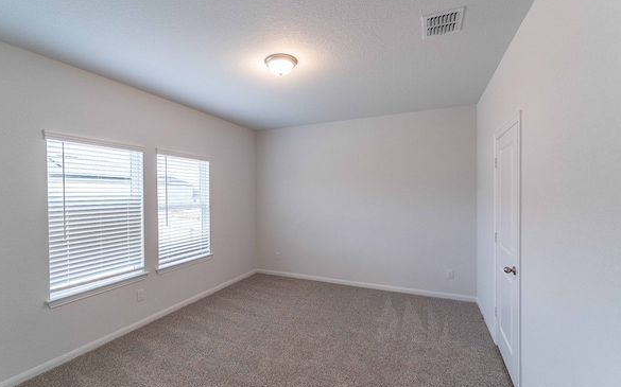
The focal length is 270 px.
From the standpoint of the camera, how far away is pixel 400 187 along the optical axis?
422 cm

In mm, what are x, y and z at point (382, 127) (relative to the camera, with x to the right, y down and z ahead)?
(1126, -1036, 4311)

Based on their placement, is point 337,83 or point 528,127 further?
point 337,83

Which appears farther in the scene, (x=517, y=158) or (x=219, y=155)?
(x=219, y=155)

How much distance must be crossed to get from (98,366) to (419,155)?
4476mm

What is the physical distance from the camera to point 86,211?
2530mm

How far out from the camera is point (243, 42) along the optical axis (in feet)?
7.01

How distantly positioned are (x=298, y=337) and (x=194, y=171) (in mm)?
2612

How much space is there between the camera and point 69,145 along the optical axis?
2.42 metres

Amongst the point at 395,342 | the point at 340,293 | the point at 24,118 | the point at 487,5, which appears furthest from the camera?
the point at 340,293

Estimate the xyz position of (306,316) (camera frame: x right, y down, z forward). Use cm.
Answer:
(-6, 153, 334)

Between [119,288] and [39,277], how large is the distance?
28.6 inches

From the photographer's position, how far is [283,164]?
4.99 m

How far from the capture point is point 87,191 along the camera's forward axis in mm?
2534

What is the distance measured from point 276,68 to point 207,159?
211 cm

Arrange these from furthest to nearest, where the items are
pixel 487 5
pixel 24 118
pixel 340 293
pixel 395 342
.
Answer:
pixel 340 293
pixel 395 342
pixel 24 118
pixel 487 5

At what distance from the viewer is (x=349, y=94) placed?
3353 millimetres

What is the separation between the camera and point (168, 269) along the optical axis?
3.35m

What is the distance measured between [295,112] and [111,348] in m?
3.58

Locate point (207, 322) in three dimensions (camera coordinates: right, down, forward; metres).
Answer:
(-1.22, 1.53, 3.11)

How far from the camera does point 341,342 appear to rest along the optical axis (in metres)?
2.75

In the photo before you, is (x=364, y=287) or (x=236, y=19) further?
(x=364, y=287)

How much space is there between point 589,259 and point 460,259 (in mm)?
2965
